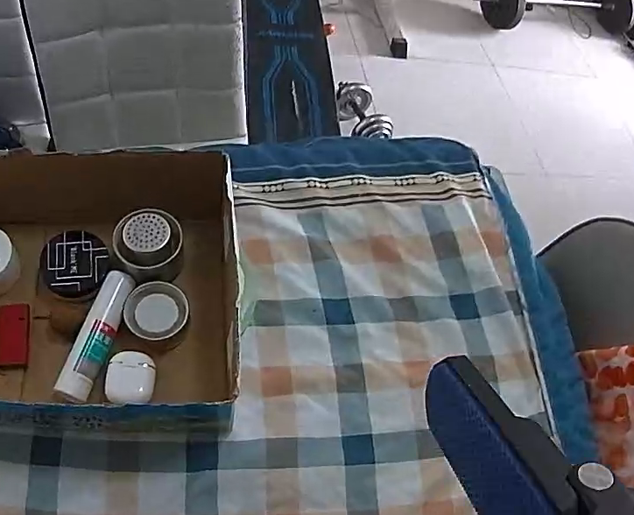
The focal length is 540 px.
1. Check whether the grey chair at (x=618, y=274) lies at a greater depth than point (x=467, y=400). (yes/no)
Yes.
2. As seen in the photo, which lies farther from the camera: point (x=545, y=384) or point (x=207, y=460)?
Point (x=545, y=384) is further.
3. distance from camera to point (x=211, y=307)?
The camera is 52.1 centimeters from point (x=211, y=307).
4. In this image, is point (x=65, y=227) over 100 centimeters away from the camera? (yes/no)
No.
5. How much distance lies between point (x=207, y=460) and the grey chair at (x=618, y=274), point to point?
approx 47.5 centimeters
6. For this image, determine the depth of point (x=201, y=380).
48.1 centimeters or so.
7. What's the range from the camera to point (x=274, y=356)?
Close to 50.7 centimeters.
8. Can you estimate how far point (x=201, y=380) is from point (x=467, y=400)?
I get 41.2 centimeters.
